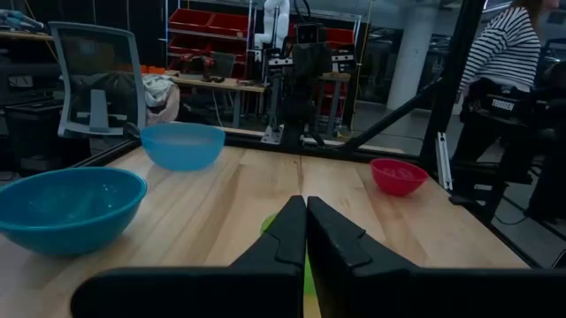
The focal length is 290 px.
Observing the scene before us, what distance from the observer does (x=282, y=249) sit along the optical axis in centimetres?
6.6

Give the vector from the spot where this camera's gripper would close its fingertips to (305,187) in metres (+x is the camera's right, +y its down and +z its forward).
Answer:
(0.030, 0.032, 0.460)

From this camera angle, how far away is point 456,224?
19.65 inches

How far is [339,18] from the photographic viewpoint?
4420mm

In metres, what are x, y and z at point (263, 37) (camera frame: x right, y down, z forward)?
(-0.207, -1.157, 2.654)

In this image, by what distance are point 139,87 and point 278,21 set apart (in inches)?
52.39

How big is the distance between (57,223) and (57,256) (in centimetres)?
4.9

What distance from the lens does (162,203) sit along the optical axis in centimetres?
45.3

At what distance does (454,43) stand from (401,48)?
4.510 metres

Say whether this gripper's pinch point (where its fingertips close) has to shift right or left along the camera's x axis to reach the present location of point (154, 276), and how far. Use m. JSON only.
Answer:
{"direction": "left", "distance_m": 0.026}

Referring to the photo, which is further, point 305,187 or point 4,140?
point 4,140

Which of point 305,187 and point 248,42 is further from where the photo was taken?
point 248,42

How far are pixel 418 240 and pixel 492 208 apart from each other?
1.573 feet

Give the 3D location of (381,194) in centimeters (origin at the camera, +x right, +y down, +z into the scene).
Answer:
(19.5, 6.7, 57.9)

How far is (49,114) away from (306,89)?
2.264 metres

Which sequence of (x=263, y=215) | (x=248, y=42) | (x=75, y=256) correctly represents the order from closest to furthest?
(x=75, y=256) → (x=263, y=215) → (x=248, y=42)

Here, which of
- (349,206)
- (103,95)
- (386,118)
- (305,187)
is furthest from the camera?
(103,95)

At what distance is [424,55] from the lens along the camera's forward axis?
15.146ft

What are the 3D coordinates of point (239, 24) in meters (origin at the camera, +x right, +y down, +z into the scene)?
(-0.626, -1.871, 3.872)

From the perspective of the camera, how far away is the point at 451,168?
0.728m

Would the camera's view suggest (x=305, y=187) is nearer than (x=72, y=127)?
Yes

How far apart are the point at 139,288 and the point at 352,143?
75.0 cm

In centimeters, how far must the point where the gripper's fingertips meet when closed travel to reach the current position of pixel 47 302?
30.1

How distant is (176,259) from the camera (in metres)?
0.337

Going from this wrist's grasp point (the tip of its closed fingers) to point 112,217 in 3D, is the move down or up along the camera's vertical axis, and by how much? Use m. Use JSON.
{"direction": "down", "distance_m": 0.041}

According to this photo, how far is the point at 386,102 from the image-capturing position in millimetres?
4865

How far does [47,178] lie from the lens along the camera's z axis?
0.363 m
